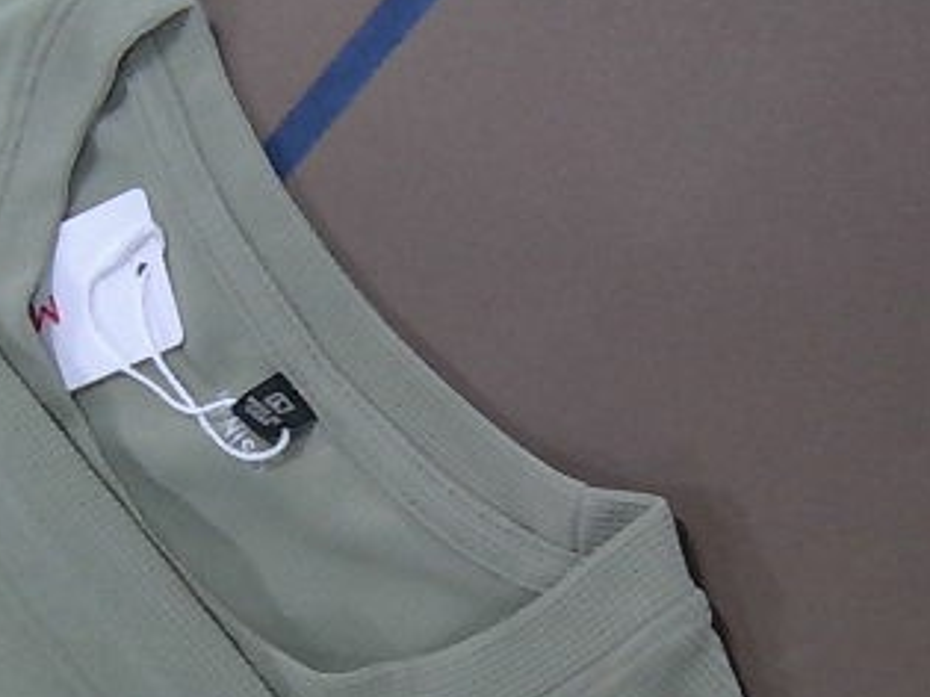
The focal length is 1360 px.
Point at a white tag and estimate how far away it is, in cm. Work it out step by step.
Pixel: (95, 323)
Edge pixels: (71, 217), (132, 365)
Size in the image = √((132 - 71)² + (365 - 217)²) = 160 px
True size ≈ 4.0 cm
Depth = focal length × true size / size in the image = 1360 × 4.0 / 160 = 34.0 cm
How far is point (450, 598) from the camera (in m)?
0.30
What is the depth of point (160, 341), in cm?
32.2
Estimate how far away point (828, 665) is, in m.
0.27
